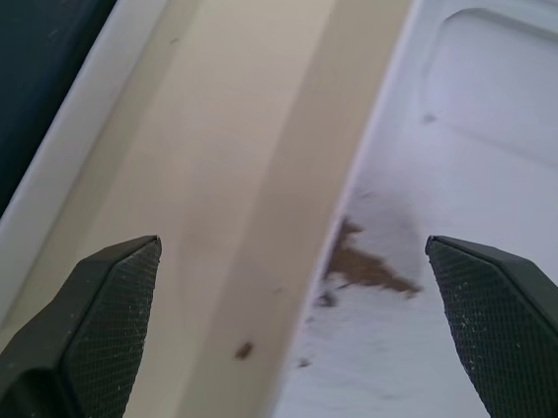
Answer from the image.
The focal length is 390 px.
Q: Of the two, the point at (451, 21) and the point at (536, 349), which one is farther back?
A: point at (451, 21)
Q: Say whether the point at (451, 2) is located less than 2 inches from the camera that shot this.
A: no
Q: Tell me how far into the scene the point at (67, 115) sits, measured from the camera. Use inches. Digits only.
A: 4.2
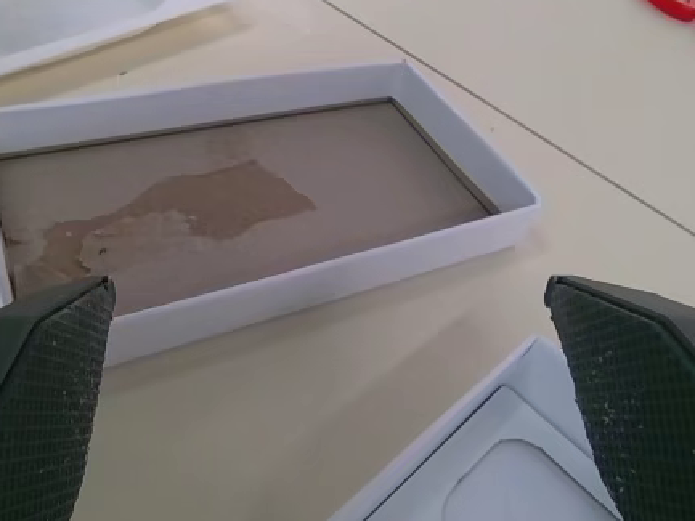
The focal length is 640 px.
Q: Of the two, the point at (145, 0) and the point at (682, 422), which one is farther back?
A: point at (145, 0)
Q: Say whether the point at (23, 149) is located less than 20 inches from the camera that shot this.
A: yes
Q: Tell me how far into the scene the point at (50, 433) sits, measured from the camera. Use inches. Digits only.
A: 2.8
